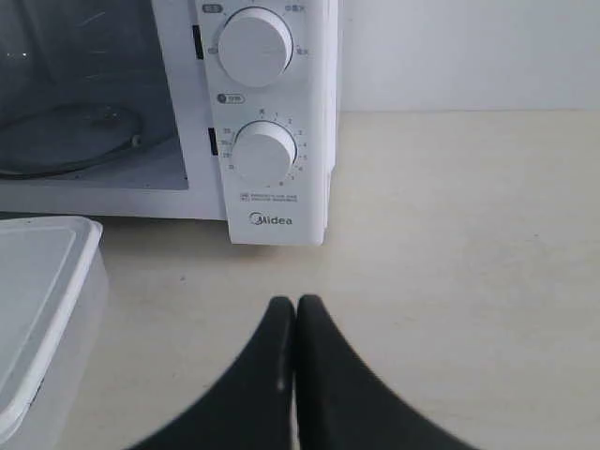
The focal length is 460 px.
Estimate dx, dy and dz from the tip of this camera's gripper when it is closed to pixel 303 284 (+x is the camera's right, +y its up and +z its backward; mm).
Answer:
(5, -33, -259)

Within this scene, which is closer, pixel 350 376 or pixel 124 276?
pixel 350 376

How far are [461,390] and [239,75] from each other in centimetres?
24.6

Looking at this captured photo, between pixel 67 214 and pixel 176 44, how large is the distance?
0.21 meters

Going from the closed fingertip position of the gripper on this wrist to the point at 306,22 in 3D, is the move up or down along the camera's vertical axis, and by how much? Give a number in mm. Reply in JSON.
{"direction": "up", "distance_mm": 145}

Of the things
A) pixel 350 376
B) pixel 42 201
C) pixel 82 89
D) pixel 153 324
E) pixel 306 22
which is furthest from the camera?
pixel 82 89

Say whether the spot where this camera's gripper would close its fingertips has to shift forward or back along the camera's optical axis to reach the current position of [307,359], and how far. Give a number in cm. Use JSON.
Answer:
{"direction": "back", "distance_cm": 3.2}

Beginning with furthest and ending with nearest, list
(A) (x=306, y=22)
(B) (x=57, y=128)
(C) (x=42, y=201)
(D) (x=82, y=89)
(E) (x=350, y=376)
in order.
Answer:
(D) (x=82, y=89), (B) (x=57, y=128), (C) (x=42, y=201), (A) (x=306, y=22), (E) (x=350, y=376)

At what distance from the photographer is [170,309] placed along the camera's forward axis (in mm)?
362

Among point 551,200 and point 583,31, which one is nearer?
point 551,200

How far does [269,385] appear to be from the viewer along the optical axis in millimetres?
76

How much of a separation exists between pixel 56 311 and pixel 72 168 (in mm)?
207

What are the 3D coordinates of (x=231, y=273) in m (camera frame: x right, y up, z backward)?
(-0.057, -0.058, -0.394)

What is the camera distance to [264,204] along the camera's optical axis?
368 mm

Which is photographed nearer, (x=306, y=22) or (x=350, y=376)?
(x=350, y=376)

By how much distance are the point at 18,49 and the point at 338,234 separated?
477 millimetres

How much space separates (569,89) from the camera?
0.61 metres

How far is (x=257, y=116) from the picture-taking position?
325mm

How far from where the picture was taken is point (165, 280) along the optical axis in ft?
1.28

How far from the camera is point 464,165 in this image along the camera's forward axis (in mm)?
527

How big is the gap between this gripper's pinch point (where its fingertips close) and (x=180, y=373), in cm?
22.5

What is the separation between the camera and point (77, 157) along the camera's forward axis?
1.528 feet

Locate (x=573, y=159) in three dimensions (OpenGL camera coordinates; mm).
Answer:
(310, 52, -527)

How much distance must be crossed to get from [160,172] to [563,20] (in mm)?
502

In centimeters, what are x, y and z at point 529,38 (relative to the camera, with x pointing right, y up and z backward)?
(28.5, 20.6, -57.7)

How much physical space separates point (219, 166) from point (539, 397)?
10.45 inches

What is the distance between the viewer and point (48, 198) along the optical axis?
1.432 feet
